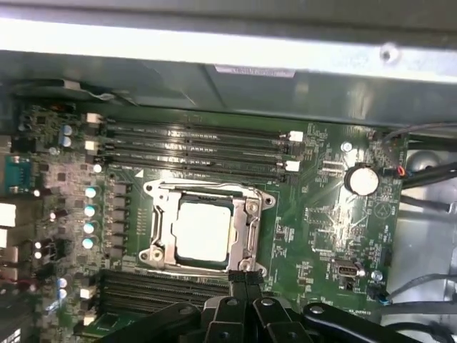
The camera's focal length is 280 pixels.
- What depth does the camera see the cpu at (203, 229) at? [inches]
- approximately 8.5 in
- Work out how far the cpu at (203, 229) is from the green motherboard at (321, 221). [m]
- approximately 0.091 m
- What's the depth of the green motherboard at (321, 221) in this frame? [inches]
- approximately 8.5 in
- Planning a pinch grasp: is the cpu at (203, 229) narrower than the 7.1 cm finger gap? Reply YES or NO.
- YES
